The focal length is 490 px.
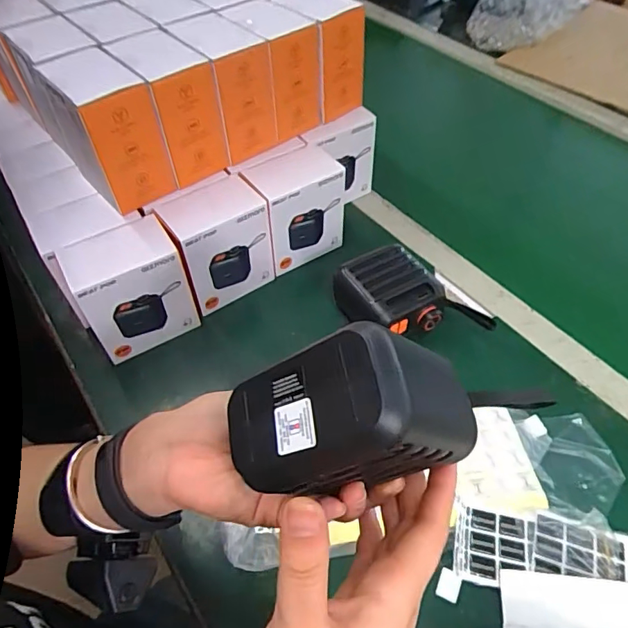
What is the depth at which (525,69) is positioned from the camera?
0.914 m

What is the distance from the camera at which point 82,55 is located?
0.446 metres

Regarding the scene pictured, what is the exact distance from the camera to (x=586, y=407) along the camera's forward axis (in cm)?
45.8

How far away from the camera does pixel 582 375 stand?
1.589 feet

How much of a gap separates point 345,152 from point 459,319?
0.250m

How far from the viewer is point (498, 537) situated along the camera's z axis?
381 mm

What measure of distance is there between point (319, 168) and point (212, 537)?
1.220 ft

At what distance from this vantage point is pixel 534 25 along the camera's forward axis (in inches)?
37.20

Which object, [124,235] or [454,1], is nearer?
[124,235]

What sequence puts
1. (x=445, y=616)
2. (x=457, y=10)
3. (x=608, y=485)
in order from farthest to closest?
(x=457, y=10) > (x=608, y=485) > (x=445, y=616)

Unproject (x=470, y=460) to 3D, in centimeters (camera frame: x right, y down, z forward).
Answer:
(13.5, 12.7, 42.1)

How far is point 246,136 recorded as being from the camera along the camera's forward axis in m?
0.517

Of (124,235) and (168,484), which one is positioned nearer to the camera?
(168,484)

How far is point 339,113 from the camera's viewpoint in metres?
0.613

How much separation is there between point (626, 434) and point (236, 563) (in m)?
0.360

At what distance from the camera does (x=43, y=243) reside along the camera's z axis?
45.3 cm

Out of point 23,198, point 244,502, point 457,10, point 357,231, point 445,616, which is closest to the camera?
point 244,502

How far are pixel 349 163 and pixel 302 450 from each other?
0.493 m

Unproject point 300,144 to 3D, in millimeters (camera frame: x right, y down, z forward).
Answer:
(-15, -194, 556)

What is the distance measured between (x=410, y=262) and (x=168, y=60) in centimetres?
29.9

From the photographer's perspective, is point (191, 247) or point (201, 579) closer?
point (201, 579)

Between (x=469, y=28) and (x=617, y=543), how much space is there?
39.07 inches

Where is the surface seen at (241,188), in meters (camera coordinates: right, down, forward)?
(-0.076, -0.132, 0.510)
